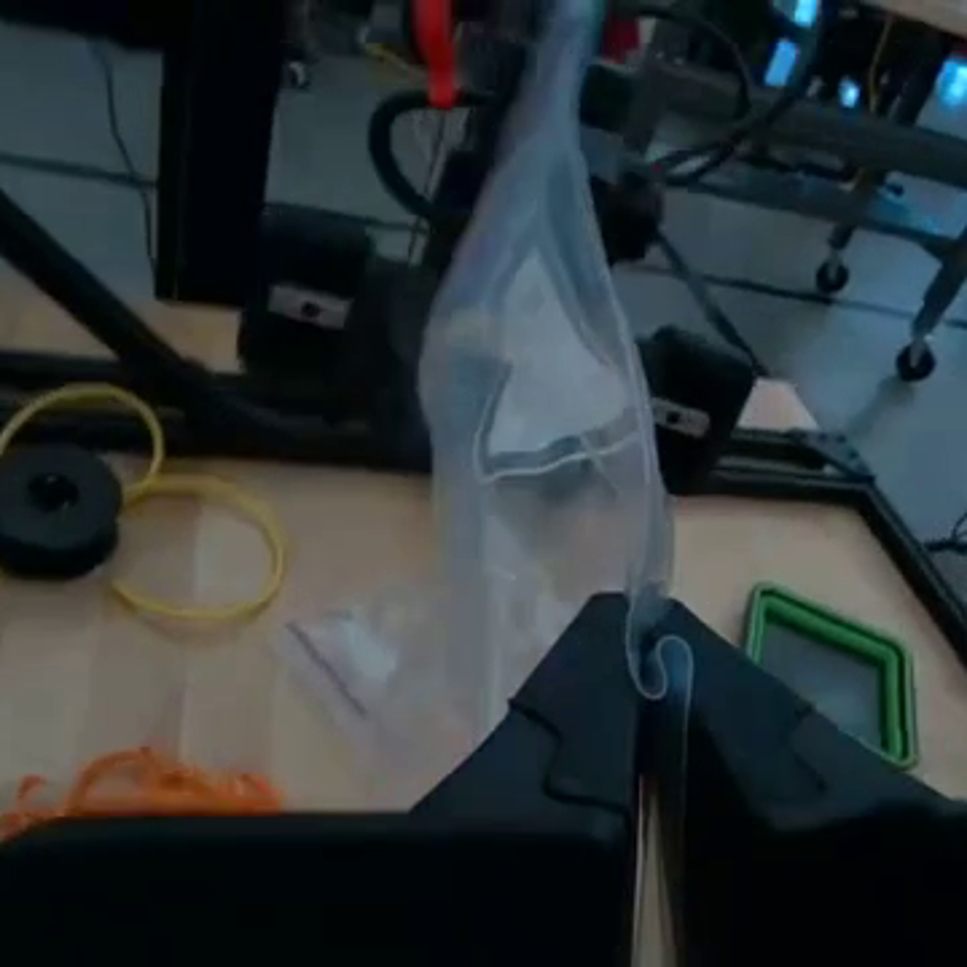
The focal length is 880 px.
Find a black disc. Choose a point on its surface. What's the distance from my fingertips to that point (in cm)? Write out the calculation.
Where the fingertips would meet: at (627, 637), depth ≈ 10.9 cm
Black disc: at (49, 498), depth ≈ 45.4 cm
Ahead = object depth − fingertip depth = 45.4 − 10.9 = 34.5 cm
Right of the fingertips ≈ -26.8 cm
Down from the fingertips ≈ -1.4 cm
Total distance = √(ahead² + right² + down²) = √(34.5² + (-26.8)² + (-1.4)²) = 43.7 cm
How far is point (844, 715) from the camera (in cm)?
53.9
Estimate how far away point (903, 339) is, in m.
3.203
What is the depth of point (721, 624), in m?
0.579
